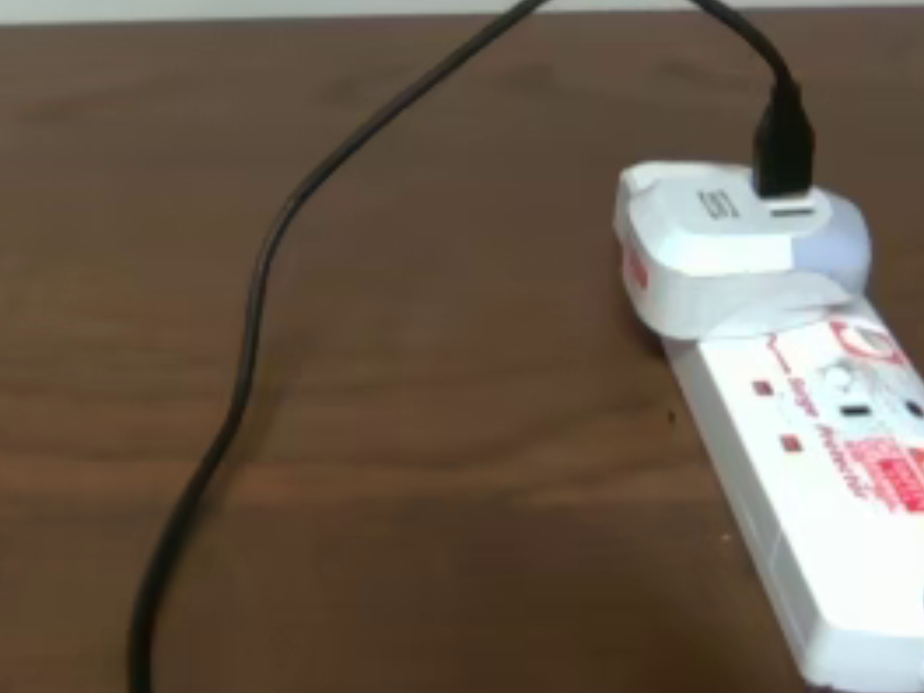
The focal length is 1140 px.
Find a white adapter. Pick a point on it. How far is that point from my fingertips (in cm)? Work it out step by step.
Where the fingertips would meet: at (344, 608), depth ≈ 9.5 cm
White adapter: at (834, 442), depth ≈ 30.5 cm
Forward = object depth - fingertip depth = 30.5 - 9.5 = 21.0 cm
Right of the fingertips ≈ 13.2 cm
Down from the fingertips ≈ 3.3 cm
Straight-line distance = √(forward² + right² + down²) = √(21.0² + 13.2² + 3.3²) = 25.0 cm
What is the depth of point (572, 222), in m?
0.449
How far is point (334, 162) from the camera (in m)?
0.463
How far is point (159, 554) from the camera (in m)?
0.309
